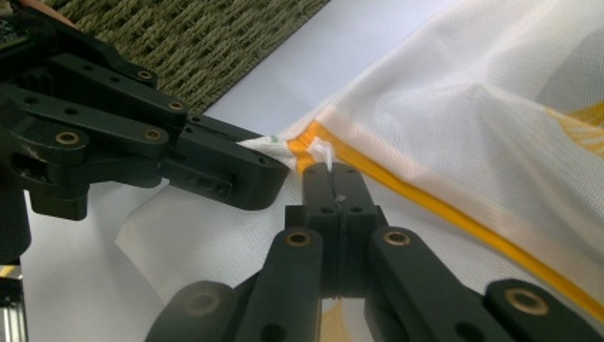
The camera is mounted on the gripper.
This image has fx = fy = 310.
Which has the larger depth value, pixel (76, 23) or pixel (500, 227)?
Pixel (76, 23).
Which has the larger depth value, pixel (70, 204) or pixel (326, 17)?
Pixel (326, 17).
Which has the larger depth value, pixel (326, 175) or pixel (353, 106)?
Pixel (353, 106).
What distance separates pixel (150, 241) from the camera in cm?
~18.2 cm.
How far from pixel (326, 17) is pixel (76, 23) in cm?
~16.8 cm.
How far from pixel (70, 204) is pixel (353, 106) in cm?
~14.3 cm.
